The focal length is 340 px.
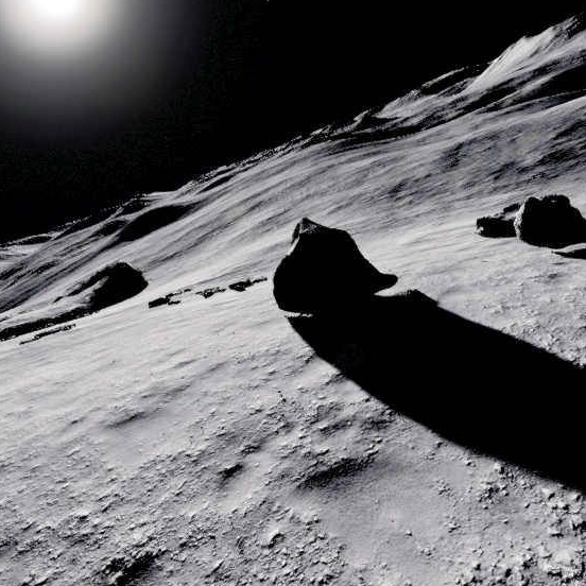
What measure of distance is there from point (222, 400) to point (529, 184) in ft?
112

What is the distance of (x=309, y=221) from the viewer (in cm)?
955

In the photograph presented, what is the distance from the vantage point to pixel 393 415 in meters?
4.68

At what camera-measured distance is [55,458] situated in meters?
5.69

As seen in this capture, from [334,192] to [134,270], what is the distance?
3383 cm

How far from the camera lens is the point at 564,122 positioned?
140 ft

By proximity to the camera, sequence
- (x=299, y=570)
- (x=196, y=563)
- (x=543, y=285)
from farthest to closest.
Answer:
1. (x=543, y=285)
2. (x=196, y=563)
3. (x=299, y=570)

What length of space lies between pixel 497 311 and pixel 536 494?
4.13 meters

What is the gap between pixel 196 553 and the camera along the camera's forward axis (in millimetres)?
3541

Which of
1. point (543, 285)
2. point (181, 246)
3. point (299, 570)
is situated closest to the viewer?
point (299, 570)

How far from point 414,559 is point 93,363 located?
9.82 m

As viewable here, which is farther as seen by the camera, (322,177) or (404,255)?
(322,177)

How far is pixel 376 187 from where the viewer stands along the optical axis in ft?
156

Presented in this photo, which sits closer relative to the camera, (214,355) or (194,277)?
(214,355)

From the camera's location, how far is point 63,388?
871 centimetres

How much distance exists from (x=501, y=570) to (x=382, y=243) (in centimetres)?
1992

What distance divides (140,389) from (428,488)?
5955 millimetres

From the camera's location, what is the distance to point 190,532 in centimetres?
377

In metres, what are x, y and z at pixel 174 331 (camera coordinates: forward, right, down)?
(11.22, -3.93, 1.25)

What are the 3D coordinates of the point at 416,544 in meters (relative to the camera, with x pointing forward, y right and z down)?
(3.16, 1.09, 2.21)

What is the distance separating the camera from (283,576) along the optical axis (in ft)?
10.4

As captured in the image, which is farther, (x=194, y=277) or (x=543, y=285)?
(x=194, y=277)

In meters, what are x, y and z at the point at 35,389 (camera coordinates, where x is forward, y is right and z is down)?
(9.18, -6.98, 2.57)
